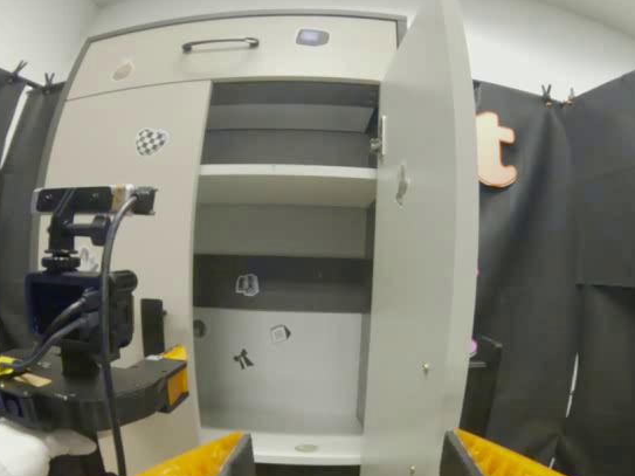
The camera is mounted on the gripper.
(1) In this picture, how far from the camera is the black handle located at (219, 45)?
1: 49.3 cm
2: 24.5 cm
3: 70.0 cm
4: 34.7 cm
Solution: 1
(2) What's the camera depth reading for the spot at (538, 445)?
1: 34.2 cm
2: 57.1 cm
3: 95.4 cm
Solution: 3
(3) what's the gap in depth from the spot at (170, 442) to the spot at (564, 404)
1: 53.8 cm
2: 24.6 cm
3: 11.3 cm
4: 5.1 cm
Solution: 1
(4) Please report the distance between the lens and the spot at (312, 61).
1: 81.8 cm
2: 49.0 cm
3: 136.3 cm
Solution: 2
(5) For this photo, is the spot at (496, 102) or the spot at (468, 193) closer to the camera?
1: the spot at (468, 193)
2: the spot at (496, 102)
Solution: 1
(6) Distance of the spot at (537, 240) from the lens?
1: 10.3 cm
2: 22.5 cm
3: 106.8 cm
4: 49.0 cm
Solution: 3
